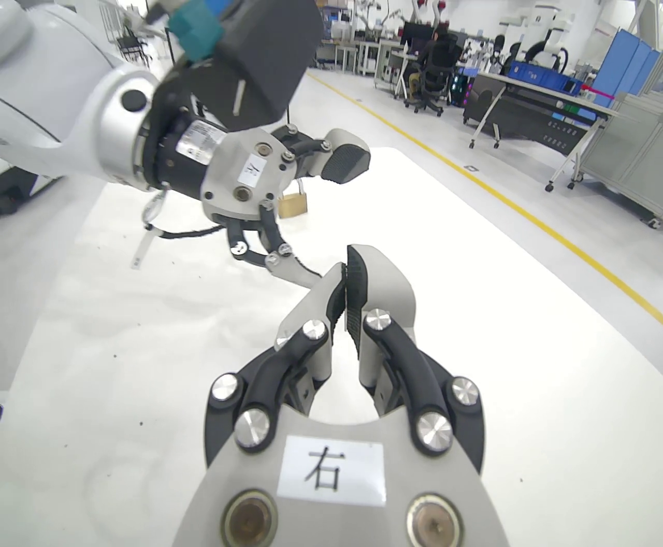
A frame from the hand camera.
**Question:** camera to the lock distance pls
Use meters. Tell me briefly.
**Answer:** Somewhere near 0.371 meters.

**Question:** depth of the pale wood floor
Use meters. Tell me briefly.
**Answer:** This photo doesn't show any pale wood floor.

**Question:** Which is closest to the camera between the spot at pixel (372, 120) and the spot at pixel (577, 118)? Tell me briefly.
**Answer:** That's the spot at pixel (577, 118).

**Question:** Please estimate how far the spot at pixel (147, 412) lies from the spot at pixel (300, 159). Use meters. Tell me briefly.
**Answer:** Around 0.237 meters, point to point.

